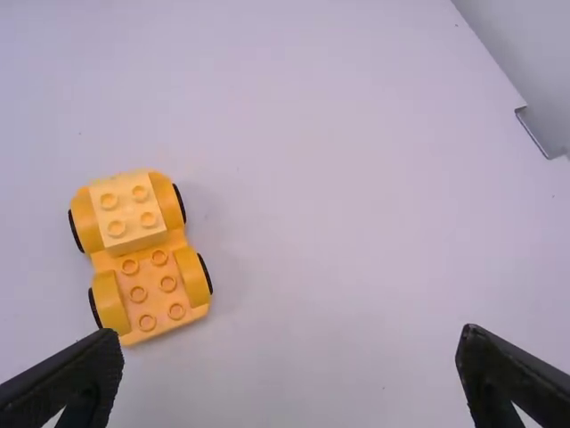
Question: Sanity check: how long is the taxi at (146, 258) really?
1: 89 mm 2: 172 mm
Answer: 1: 89 mm

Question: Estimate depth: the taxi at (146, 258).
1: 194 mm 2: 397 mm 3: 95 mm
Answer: 1: 194 mm

